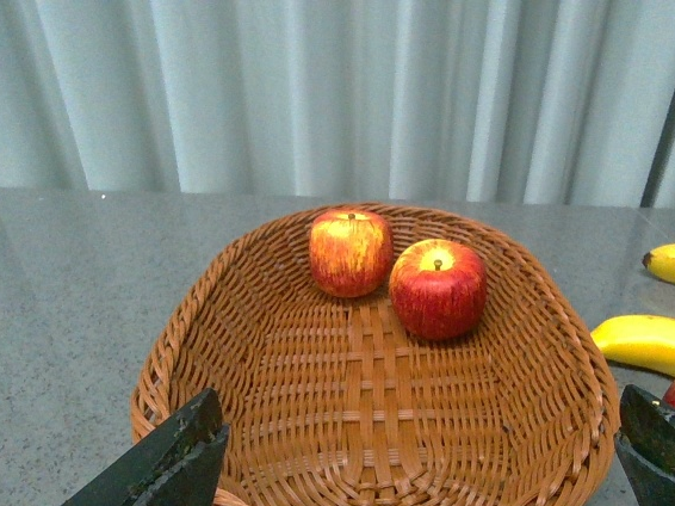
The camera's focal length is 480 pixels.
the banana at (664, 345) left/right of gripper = right
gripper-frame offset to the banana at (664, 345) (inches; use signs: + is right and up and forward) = 7.8, -5.0, 7.4
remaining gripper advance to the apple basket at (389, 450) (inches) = 4.3
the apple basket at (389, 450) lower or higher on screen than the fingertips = lower
